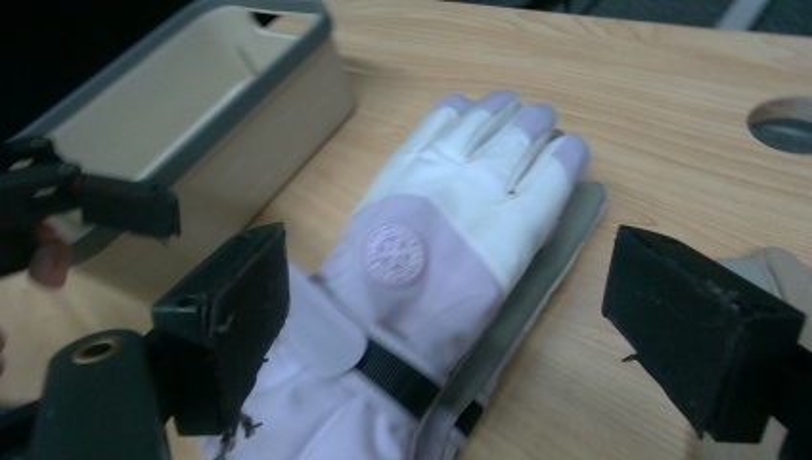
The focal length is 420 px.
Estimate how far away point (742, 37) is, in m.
0.299
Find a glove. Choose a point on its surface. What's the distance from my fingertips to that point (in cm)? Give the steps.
Where the fingertips would meet: pixel (437, 261), depth ≈ 11.2 cm
Glove: pixel (449, 227), depth ≈ 19.5 cm
Forward = object depth - fingertip depth = 19.5 - 11.2 = 8.3 cm
Right of the fingertips ≈ 1.2 cm
Down from the fingertips ≈ -1.0 cm
Total distance = √(forward² + right² + down²) = √(8.3² + 1.2² + (-1.0)²) = 8.4 cm
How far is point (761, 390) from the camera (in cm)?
6.3
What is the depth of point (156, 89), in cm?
40.0
